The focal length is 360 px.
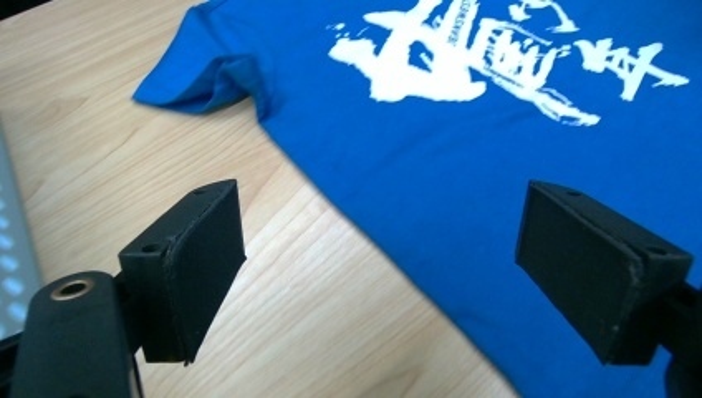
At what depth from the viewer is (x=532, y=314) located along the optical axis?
15.7 cm

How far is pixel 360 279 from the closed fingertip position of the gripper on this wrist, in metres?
0.070

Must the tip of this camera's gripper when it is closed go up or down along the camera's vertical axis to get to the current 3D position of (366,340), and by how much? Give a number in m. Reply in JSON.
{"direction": "down", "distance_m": 0.056}

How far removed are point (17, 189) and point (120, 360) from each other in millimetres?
252

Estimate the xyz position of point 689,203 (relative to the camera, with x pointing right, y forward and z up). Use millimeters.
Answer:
(169, 176, -2)

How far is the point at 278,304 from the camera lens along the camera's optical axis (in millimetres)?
171

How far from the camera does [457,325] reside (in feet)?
0.517

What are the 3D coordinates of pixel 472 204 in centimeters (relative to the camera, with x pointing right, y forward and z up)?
(6.5, 18.8, -0.3)

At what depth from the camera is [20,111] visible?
0.872ft

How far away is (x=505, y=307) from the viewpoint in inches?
6.28

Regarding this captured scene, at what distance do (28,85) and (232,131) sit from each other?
0.623 feet

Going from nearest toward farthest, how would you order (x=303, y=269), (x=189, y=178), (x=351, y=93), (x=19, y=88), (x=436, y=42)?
(x=303, y=269) < (x=189, y=178) < (x=351, y=93) < (x=436, y=42) < (x=19, y=88)

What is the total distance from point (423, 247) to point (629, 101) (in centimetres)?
16.1

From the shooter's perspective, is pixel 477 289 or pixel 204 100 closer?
pixel 477 289

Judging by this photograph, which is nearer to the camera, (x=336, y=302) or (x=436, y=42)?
(x=336, y=302)

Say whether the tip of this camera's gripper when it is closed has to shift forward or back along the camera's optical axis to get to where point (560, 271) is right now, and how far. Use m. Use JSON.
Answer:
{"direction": "back", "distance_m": 0.033}

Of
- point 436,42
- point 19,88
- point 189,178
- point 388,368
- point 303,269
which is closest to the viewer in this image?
point 388,368

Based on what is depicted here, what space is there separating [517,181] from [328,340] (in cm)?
12.8

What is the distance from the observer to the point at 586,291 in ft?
0.237

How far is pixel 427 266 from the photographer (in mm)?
173

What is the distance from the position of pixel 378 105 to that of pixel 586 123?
0.407ft

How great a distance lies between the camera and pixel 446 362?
0.151 meters

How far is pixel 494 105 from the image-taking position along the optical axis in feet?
0.731

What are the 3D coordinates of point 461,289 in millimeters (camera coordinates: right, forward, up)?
(52, 165, -42)

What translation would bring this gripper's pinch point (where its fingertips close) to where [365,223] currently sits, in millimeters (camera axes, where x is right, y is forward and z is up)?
(-2, 76, -6)

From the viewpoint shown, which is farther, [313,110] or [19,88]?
[19,88]

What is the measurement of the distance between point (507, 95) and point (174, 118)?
8.76 inches
